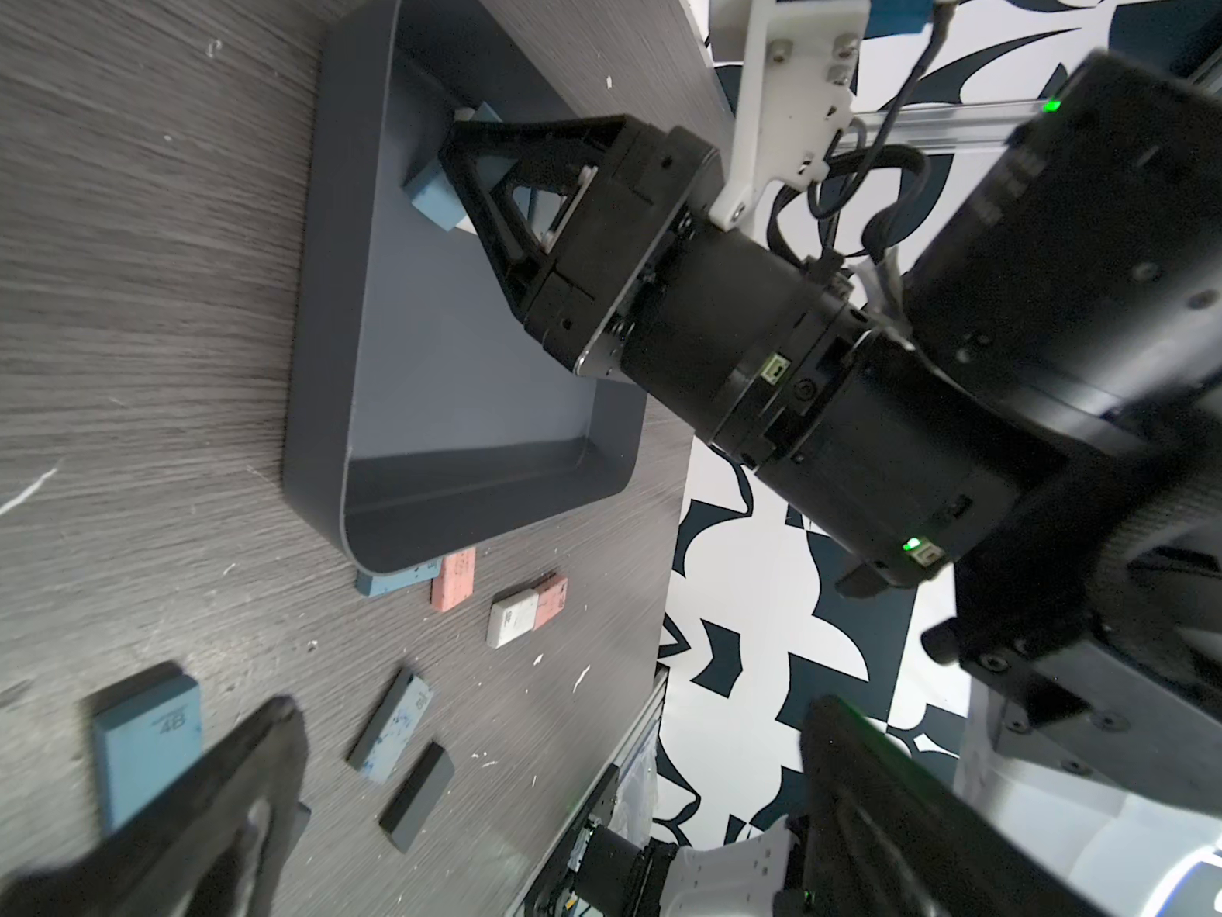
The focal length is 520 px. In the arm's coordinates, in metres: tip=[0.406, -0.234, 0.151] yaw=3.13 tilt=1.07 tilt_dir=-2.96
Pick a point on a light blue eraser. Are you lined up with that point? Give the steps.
Light blue eraser: at (429, 188)
Going straight down, the gripper lands at: (164, 547)
Error right in the picture ~ 0.109 m
Error up in the picture ~ 0.103 m
Picture right, in the arm's axes = (cos(yaw), sin(yaw)) = (cos(3.13), sin(3.13)) = (-1.000, 0.012)
Picture up, in the arm's axes = (-sin(yaw), cos(yaw)) = (-0.012, -1.000)
Move = error right * picture right + error up * picture up = 0.109 * (-1.000, 0.012) + 0.103 * (-0.012, -1.000) = (-0.110, -0.102) m
Target = tip + move = (0.406, -0.234) + (-0.110, -0.102) = (0.296, -0.336) m
Length of the move = sqrt((-0.110)**2 + (-0.102)**2) = 0.150 m
Lined up (within 0.02 m)? 0.150 >= 0.02, so no
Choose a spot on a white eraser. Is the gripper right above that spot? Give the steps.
White eraser: at (511, 621)
Going straight down, the gripper lands at: (164, 547)
Error right in the picture ~ 0.175 m
Error up in the picture ~ -0.131 m
Picture right, in the arm's axes = (cos(yaw), sin(yaw)) = (cos(3.13), sin(3.13)) = (-1.000, 0.012)
Picture up, in the arm's axes = (-sin(yaw), cos(yaw)) = (-0.012, -1.000)
Move = error right * picture right + error up * picture up = 0.175 * (-1.000, 0.012) + (-0.131) * (-0.012, -1.000) = (-0.173, 0.133) m
Target = tip + move = (0.406, -0.234) + (-0.173, 0.133) = (0.233, -0.101) m
Length of the move = sqrt((-0.173)**2 + 0.133**2) = 0.218 m
Lined up (within 0.02 m)? 0.218 >= 0.02, so no
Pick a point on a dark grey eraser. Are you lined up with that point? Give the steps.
Dark grey eraser: at (423, 789)
Going straight down, the gripper lands at: (164, 547)
Error right in the picture ~ 0.092 m
Error up in the picture ~ -0.182 m
Picture right, in the arm's axes = (cos(yaw), sin(yaw)) = (cos(3.13), sin(3.13)) = (-1.000, 0.012)
Picture up, in the arm's axes = (-sin(yaw), cos(yaw)) = (-0.012, -1.000)
Move = error right * picture right + error up * picture up = 0.092 * (-1.000, 0.012) + (-0.182) * (-0.012, -1.000) = (-0.090, 0.183) m
Target = tip + move = (0.406, -0.234) + (-0.090, 0.183) = (0.316, -0.051) m
Length of the move = sqrt((-0.090)**2 + 0.183**2) = 0.204 m
Lined up (within 0.02 m)? 0.204 >= 0.02, so no
